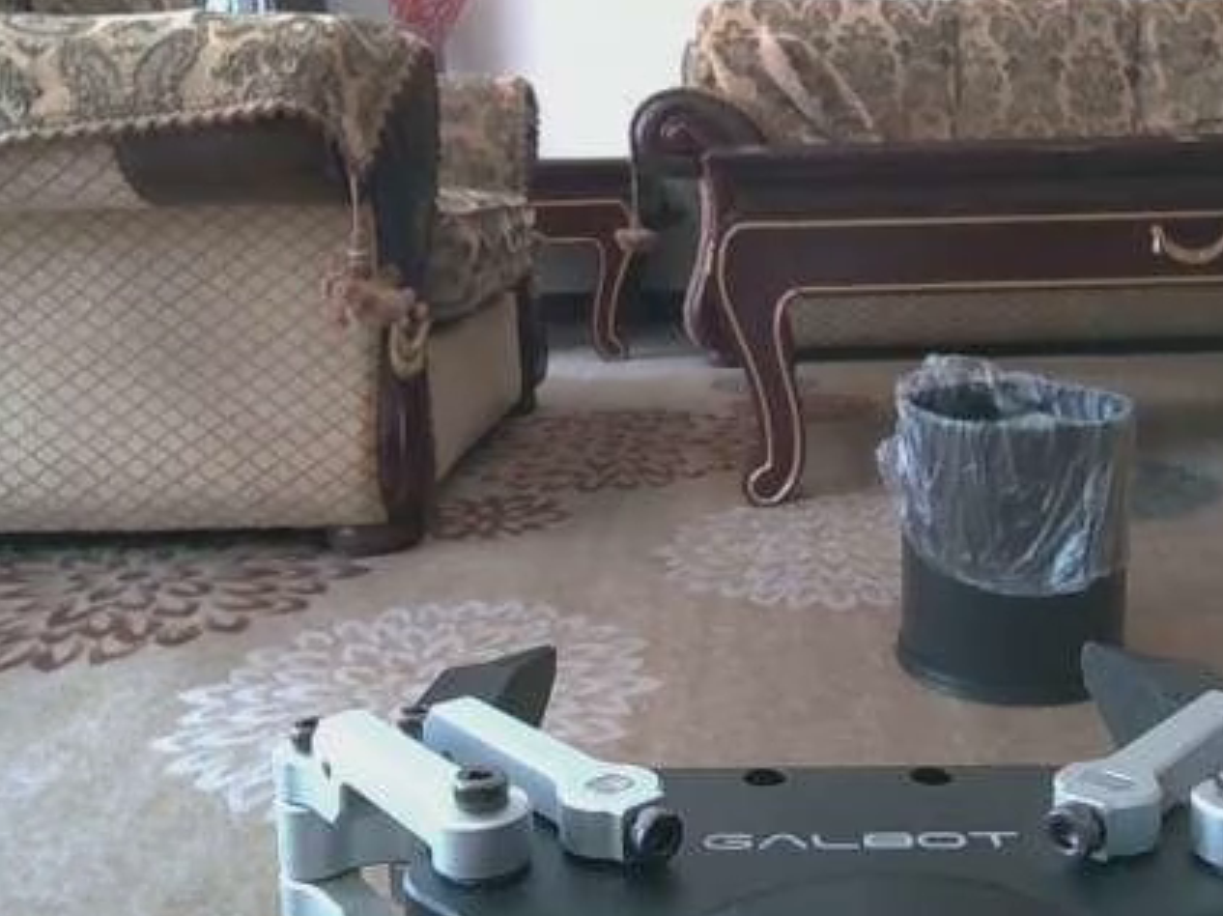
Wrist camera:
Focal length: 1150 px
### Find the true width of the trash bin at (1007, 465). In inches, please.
8.0 in

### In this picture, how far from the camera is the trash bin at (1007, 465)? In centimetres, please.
98.5 cm

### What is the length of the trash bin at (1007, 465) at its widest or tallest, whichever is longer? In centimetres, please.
33.1 cm

